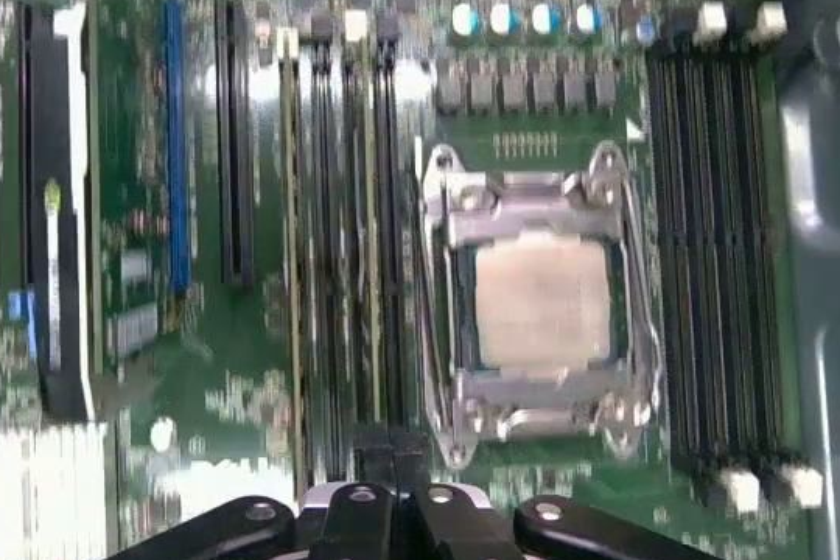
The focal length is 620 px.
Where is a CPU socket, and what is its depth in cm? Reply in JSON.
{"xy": [539, 304], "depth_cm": 19.4}
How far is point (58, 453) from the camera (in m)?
0.182
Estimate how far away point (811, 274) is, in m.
0.201
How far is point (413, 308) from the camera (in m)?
0.197
